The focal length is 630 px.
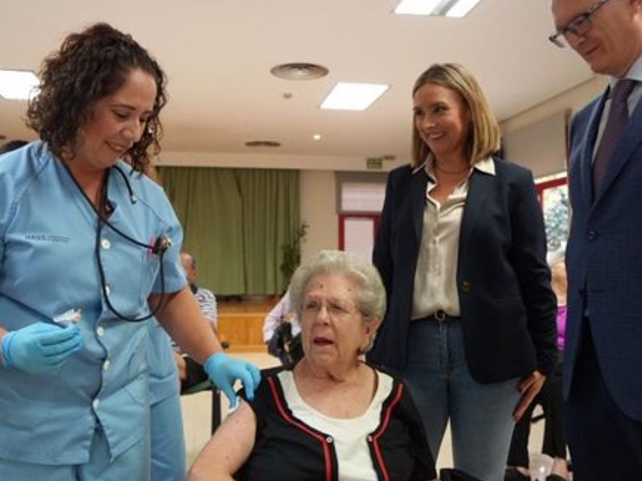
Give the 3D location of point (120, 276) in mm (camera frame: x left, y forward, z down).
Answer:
(389, 1225, 70)

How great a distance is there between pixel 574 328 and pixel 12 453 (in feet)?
3.64

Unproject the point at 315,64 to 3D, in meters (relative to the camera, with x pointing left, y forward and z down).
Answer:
(0.05, 4.97, -1.39)

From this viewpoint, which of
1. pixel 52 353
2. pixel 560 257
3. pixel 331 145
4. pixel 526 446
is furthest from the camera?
pixel 331 145

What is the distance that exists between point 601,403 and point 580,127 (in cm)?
62

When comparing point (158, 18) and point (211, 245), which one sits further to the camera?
point (211, 245)

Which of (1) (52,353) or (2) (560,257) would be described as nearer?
(1) (52,353)

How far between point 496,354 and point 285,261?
7650 mm

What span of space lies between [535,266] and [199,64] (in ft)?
12.8

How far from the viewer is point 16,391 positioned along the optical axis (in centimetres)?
113

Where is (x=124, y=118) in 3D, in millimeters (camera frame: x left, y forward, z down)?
(375, 1203, -233)

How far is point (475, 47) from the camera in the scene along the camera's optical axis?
15.2 ft

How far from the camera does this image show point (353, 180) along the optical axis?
9.53 m

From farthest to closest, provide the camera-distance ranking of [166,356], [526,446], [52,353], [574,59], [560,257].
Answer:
[574,59] → [560,257] → [526,446] → [166,356] → [52,353]

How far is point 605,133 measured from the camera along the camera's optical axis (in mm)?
1315

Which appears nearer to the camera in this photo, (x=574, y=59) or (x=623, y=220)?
(x=623, y=220)

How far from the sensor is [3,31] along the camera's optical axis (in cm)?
426

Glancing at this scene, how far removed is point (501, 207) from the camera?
1636mm

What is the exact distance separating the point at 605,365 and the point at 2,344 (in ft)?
3.59

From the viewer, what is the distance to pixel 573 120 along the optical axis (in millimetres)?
1537

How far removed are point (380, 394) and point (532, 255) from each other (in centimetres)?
54

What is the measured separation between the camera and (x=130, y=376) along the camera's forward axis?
1264mm

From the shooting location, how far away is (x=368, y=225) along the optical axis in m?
9.70
